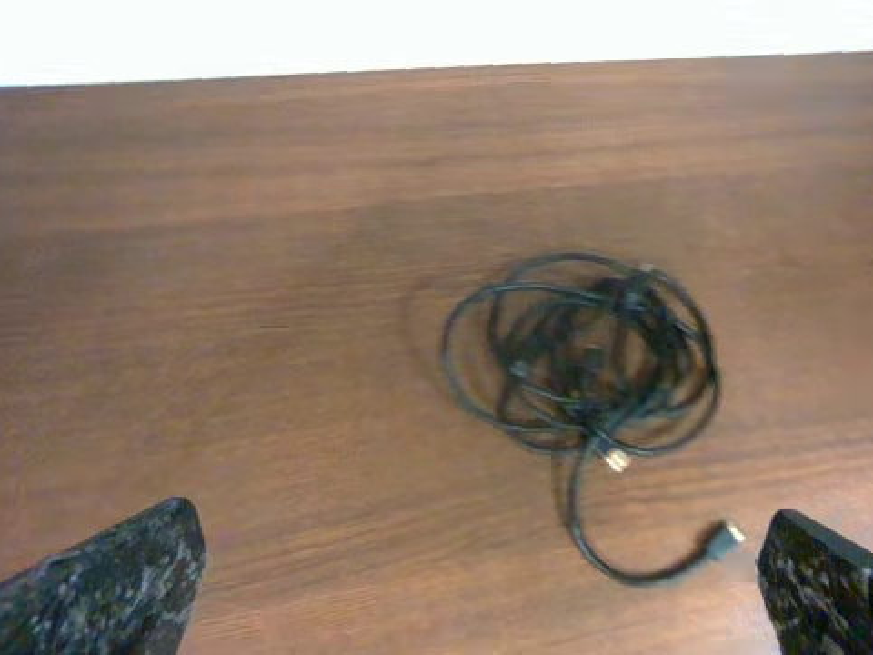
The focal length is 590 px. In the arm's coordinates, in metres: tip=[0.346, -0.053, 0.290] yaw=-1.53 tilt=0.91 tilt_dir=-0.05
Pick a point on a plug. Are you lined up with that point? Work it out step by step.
Plug: at (724, 535)
Spot straight below the gripper: (435, 594)
Offset right in the picture ≈ 0.194 m
Offset up in the picture ≈ 0.037 m
Picture right, in the arm's axes = (cos(yaw), sin(yaw)) = (cos(-1.53), sin(-1.53)) = (0.041, -0.999)
Picture up, in the arm's axes = (-sin(yaw), cos(yaw)) = (0.999, 0.041)
Move = offset right · picture right + offset up · picture up = 0.194 · (0.041, -0.999) + 0.037 · (0.999, 0.041) = (0.045, -0.192) m
Target = tip + move = (0.346, -0.053) + (0.045, -0.192) = (0.391, -0.245) m
Length of the move = √(0.045² + (-0.192)²) = 0.197 m
Lined up (within 0.02 m)? 0.197 ≥ 0.02, so no
